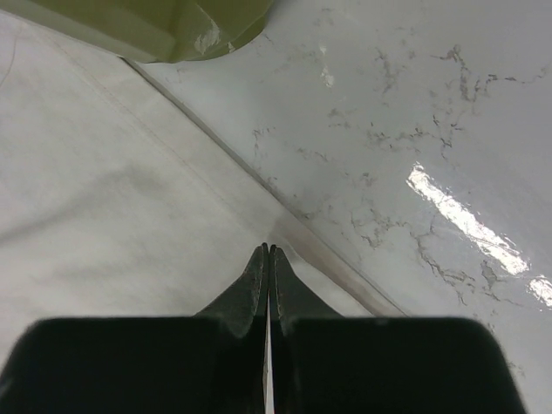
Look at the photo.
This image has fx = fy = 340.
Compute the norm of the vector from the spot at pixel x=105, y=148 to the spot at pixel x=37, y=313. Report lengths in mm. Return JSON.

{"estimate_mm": 131}

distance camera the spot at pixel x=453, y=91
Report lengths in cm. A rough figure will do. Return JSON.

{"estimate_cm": 15}

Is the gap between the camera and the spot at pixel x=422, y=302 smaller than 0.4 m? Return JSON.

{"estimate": true}

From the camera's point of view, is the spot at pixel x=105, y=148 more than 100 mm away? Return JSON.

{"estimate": true}

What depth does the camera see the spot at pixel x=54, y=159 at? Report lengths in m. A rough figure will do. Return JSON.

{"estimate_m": 0.21}

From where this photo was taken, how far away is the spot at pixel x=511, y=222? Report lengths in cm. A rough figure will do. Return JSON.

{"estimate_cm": 15}

